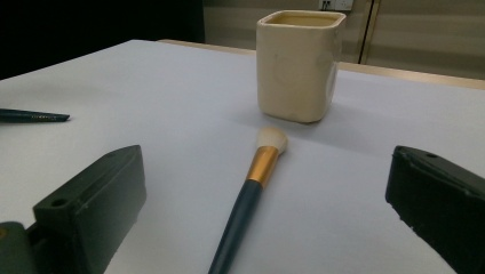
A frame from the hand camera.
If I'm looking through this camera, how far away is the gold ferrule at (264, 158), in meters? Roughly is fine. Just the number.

0.22

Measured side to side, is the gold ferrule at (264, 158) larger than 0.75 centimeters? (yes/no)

Yes.

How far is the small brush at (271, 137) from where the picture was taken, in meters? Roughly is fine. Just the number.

0.24

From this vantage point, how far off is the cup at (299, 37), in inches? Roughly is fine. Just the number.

9

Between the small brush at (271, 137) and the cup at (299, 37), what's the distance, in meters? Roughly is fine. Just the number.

0.10

